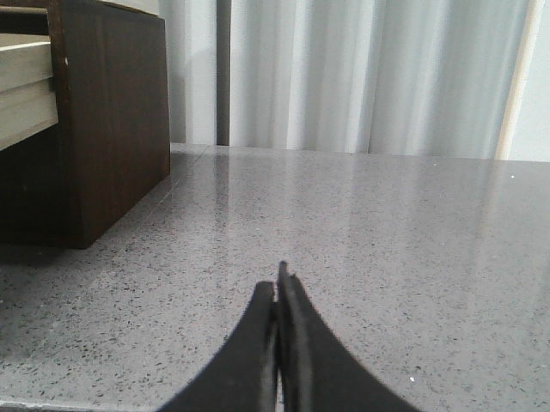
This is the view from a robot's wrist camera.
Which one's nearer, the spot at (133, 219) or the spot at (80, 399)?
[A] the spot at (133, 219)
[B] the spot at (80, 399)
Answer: [B]
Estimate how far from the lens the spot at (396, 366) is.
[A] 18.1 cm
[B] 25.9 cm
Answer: [B]
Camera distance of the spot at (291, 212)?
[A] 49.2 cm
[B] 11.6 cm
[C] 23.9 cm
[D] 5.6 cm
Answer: [A]
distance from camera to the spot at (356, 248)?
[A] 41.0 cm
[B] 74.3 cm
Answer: [A]
